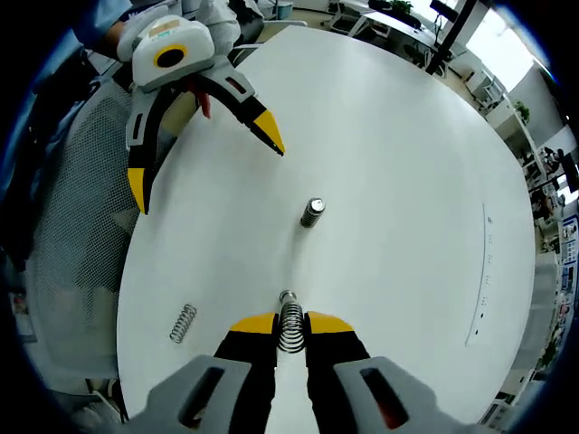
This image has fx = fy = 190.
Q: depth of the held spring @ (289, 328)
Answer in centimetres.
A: 10.0 cm.
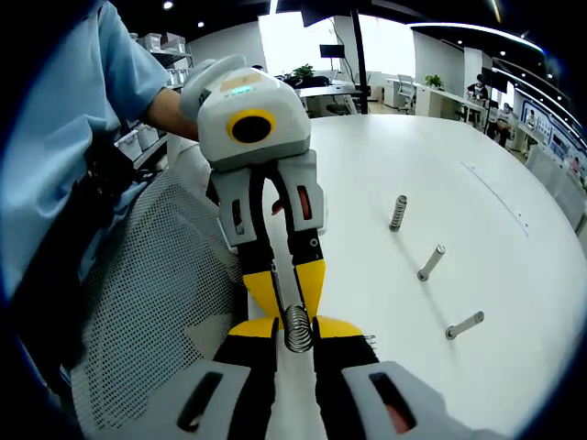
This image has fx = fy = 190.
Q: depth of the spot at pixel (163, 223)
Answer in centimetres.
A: 19.0 cm.
